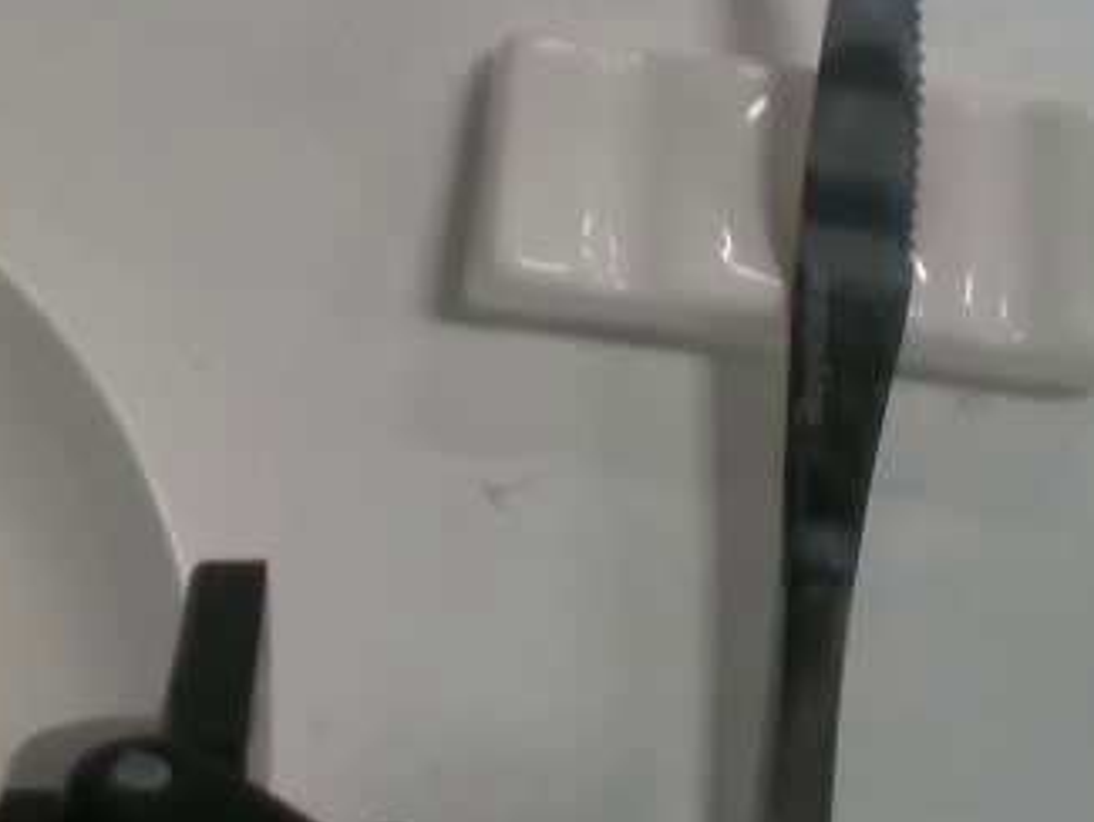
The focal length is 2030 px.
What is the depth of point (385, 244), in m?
0.31
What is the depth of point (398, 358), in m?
0.30
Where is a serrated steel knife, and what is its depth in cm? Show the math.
Location: (839, 358)
Edge pixels: (789, 359), (896, 372)
Apparent size = sqrt((896 - 789)^2 + (372 - 359)^2) = 108 px
Actual size ≈ 1.6 cm
Distance from the camera = focal length * actual size / apparent size = 2030 * 1.6 / 108 = 30.1 cm
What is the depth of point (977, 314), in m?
0.29
